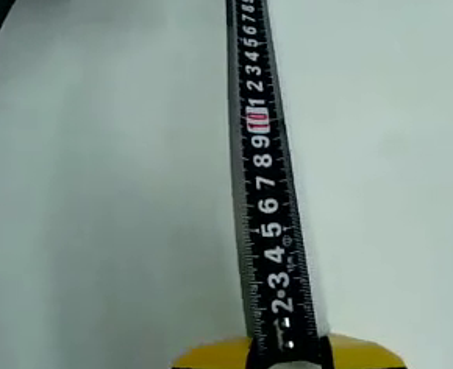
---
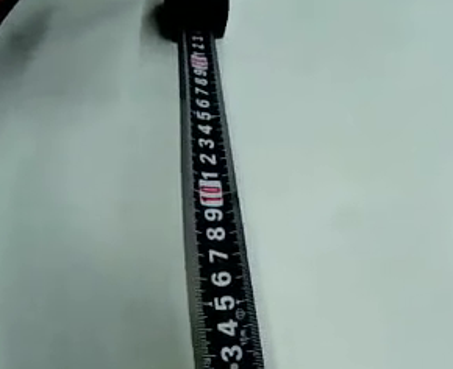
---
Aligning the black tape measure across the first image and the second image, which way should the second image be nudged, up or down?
up

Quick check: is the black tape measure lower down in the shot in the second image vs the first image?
yes

